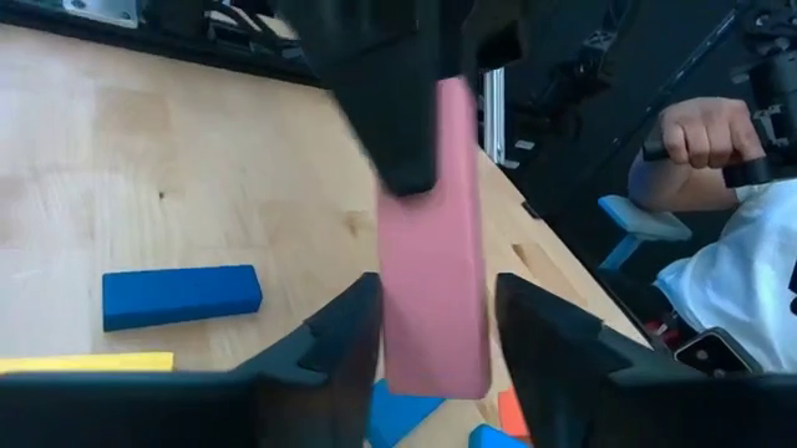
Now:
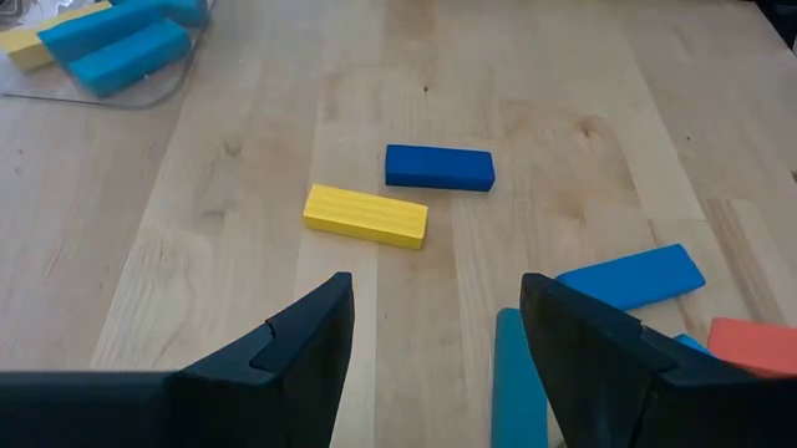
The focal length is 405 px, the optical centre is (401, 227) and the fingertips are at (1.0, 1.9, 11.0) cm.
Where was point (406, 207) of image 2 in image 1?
[140, 360]
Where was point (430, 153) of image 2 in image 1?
[171, 278]
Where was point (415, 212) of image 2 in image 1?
[155, 364]
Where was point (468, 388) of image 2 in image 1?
out of view
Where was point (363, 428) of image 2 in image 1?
out of view
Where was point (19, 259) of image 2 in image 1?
out of view
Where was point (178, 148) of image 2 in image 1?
out of view
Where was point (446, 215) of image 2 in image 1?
[204, 356]
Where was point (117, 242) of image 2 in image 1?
out of view
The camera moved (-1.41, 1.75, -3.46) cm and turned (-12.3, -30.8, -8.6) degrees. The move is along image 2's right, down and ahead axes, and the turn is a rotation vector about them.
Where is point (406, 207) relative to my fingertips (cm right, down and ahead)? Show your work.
In image 1: (140, 360)
Lens distortion: small
Without the rotation = (140, 360) rotated by (12.3, 30.8, 8.6) degrees = (383, 236)
Shift in y = 236 - 207 = 29 px
Pixels from centre = 236 - 227 = 9 px
Depth = (focal length * move down - pixels from centre * move ahead) / shift = (405 * 1.75 - 9 * (-3.46)) / 29 = (708.75 - (-31.14)) / 29 = 739.89 / 29 = 25.5 cm
Right of the camera = (x - centre x) * depth / focal length = (406 - 401) * 25.5 / 405 = 0.3 cm
Down from the camera = (y - centre y) * depth / focal length = (207 - 227) * 25.5 / 405 = -1.3 cm
From the fingertips = (right, down, depth) - fingertips = (0.3, -1.3, 25.5) - (1.0, 1.9, 11.0) = (-0.7, -3.2, 14.5) cm
Would closing now pinch that exact spot? no
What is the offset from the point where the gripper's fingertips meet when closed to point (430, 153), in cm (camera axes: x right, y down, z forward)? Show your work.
In image 1: (171, 278)
Lens distortion: small
Without the rotation = (171, 278) rotated by (12.3, 30.8, 8.6) degrees = (411, 173)
Shift in y = 173 - 153 = 20 px
Pixels from centre = 173 - 227 = -54 px
Depth = (focal length * move down - pixels from centre * move ahead) / shift = (405 * 1.75 - (-54) * (-3.46)) / 20 = (708.75 - 186.84) / 20 = 521.91 / 20 = 26.1 cm
Right of the camera = (x - centre x) * depth / focal length = (430 - 401) * 26.1 / 405 = 1.9 cm
Down from the camera = (y - centre y) * depth / focal length = (153 - 227) * 26.1 / 405 = -4.8 cm
From the fingertips = (right, down, depth) - fingertips = (1.9, -4.8, 26.1) - (1.0, 1.9, 11.0) = (0.9, -6.7, 15.1) cm
Would closing now pinch that exact spot? no
